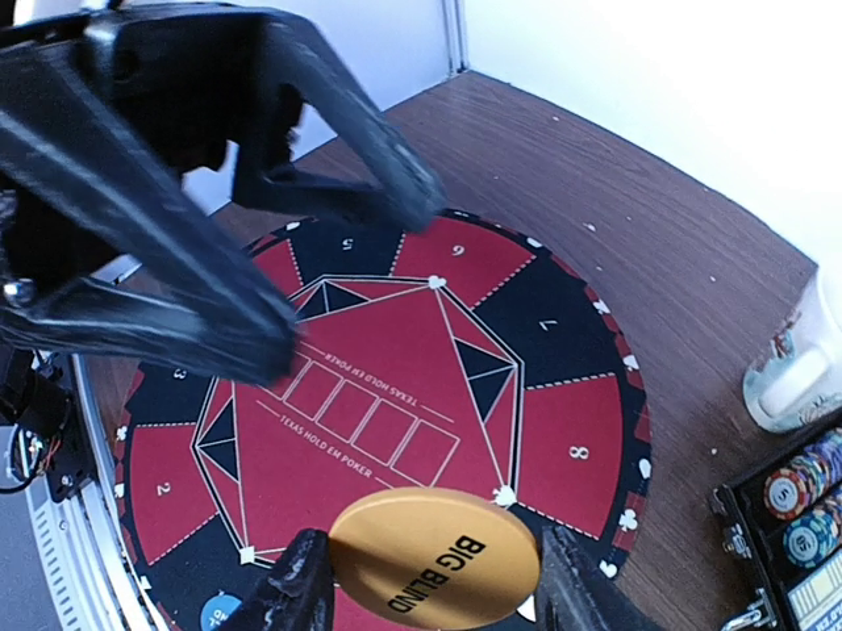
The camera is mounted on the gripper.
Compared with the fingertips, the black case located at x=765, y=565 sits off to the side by 229 mm to the right.
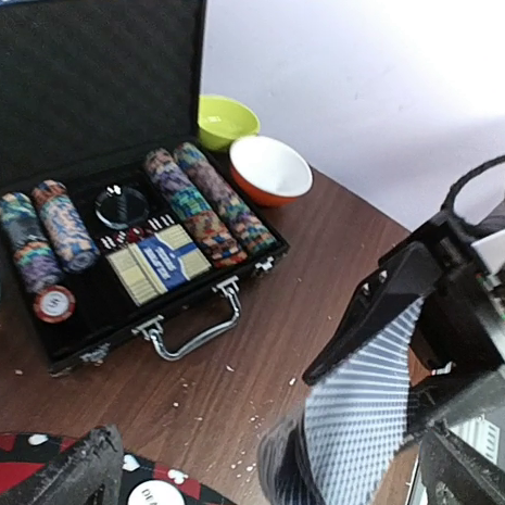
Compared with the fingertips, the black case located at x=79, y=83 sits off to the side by 212 mm to the left.
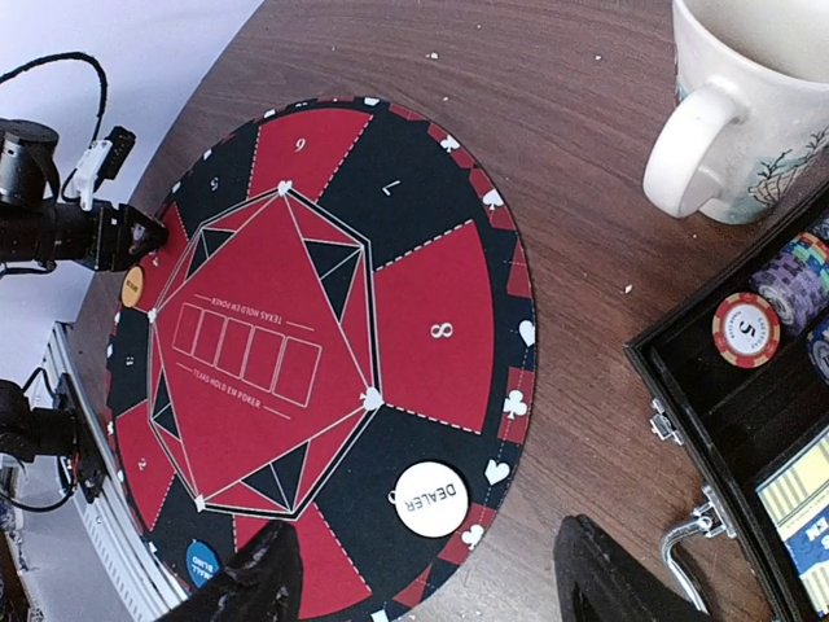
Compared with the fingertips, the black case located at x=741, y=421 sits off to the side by 161 mm to the right.
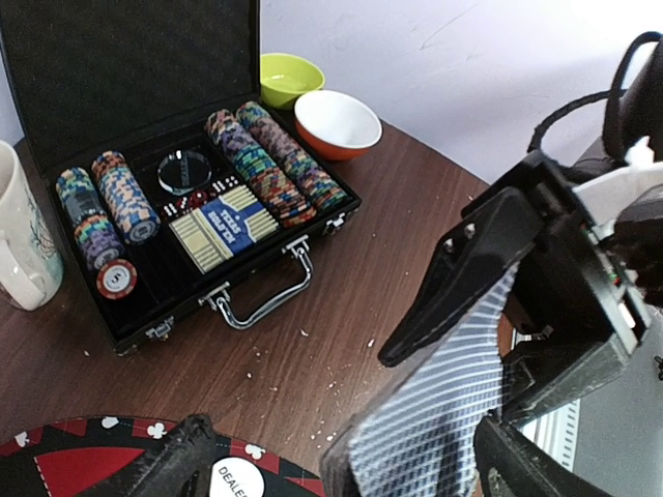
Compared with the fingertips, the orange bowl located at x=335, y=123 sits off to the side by 17 mm to the left.
